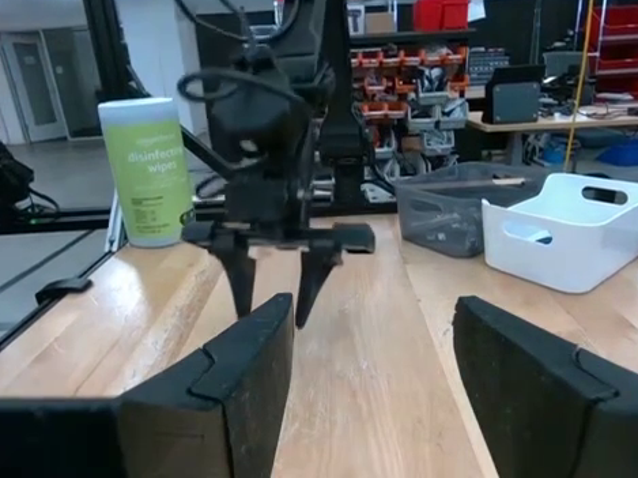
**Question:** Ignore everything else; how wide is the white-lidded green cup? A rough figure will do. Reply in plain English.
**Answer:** The real-world width of the white-lidded green cup is close to 99 millimeters.

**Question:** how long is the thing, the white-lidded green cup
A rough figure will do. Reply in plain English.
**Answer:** The overall length of the white-lidded green cup works out to 208 millimeters.

